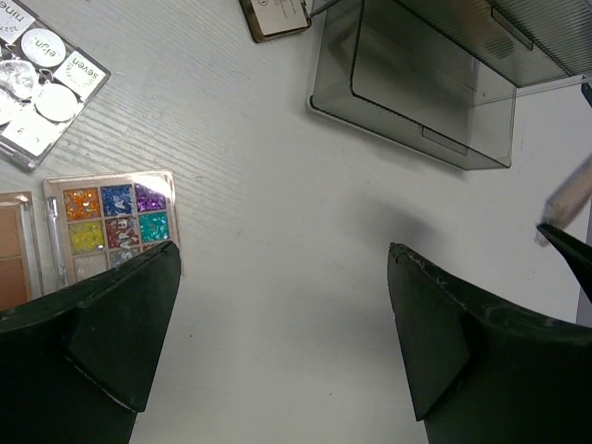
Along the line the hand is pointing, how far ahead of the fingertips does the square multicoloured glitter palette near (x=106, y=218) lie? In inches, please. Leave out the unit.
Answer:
2.3
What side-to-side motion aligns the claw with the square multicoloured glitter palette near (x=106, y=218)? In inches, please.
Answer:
4.2 left
